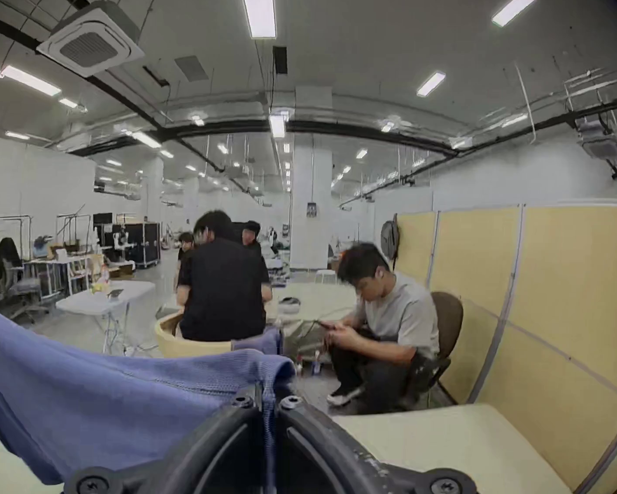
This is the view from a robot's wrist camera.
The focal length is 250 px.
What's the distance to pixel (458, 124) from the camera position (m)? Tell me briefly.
I'd say 6.72 metres.
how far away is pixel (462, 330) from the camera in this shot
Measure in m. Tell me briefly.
1.48 metres, roughly.
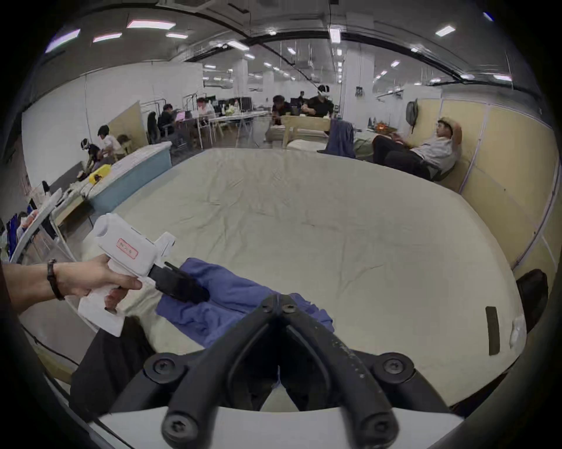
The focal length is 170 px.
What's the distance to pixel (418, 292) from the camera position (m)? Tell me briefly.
I'd say 0.28 metres.
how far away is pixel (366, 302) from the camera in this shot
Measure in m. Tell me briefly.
0.28 metres, roughly.
